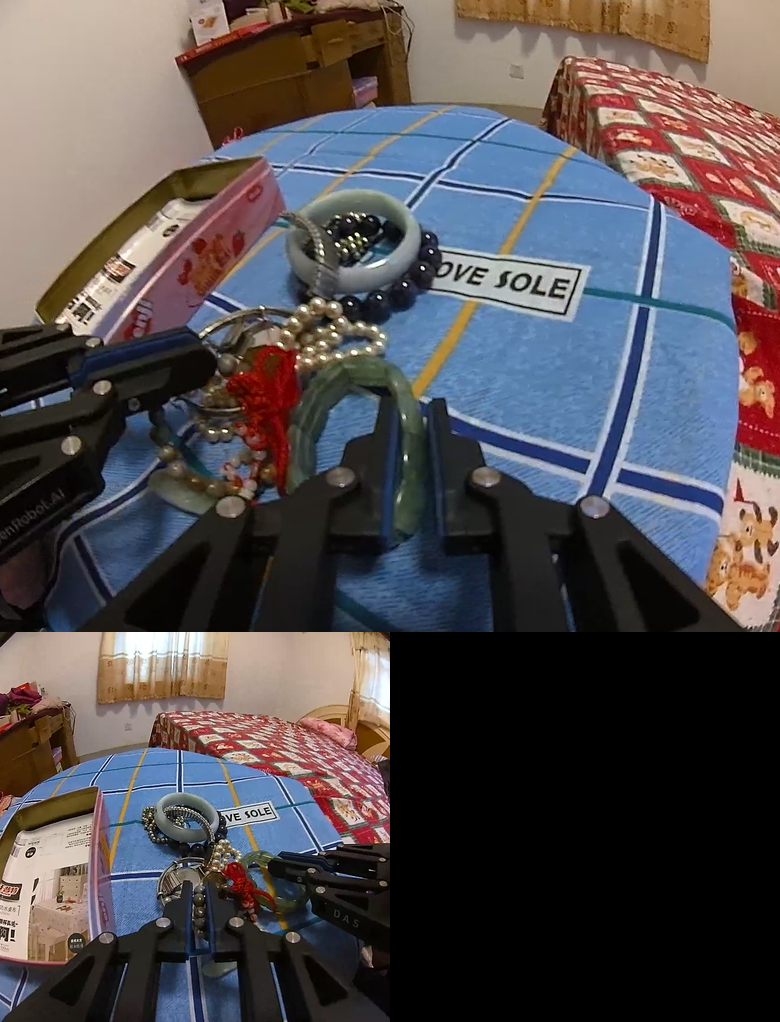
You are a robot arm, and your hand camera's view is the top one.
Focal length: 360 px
From the lens, the surface at (699, 351) is about 100mm away.
From the lens, the surface at (352, 282) is about 169mm away.
From the lens, the surface at (356, 318) is about 169mm away.
From the lens, the surface at (676, 198) is about 222mm away.
From the lens, the surface at (159, 200) is about 287mm away.
